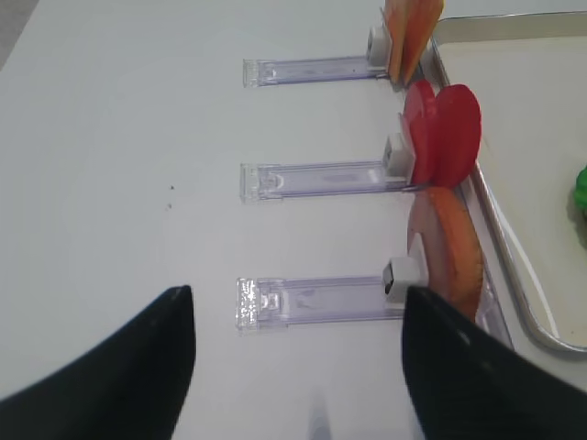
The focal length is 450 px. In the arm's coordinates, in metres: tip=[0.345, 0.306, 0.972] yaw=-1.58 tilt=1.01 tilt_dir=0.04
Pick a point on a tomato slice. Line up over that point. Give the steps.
Tomato slice: at (459, 112)
Going straight down, the gripper lands at: (320, 434)
Offset right in the picture ≈ 0.112 m
Offset up in the picture ≈ 0.198 m
Picture right, in the arm's axes = (cos(yaw), sin(yaw)) = (cos(-1.58), sin(-1.58)) = (-0.009, -1.000)
Picture up, in the arm's axes = (-sin(yaw), cos(yaw)) = (1.000, -0.009)
Move = offset right × picture right + offset up × picture up = 0.112 × (-0.009, -1.000) + 0.198 × (1.000, -0.009) = (0.197, -0.114) m
Target = tip + move = (0.345, 0.306) + (0.197, -0.114) = (0.542, 0.192) m
Length of the move = √(0.197² + (-0.114)²) = 0.228 m
Lined up before moving (within 0.02 m)? 0.228 ≥ 0.02, so no
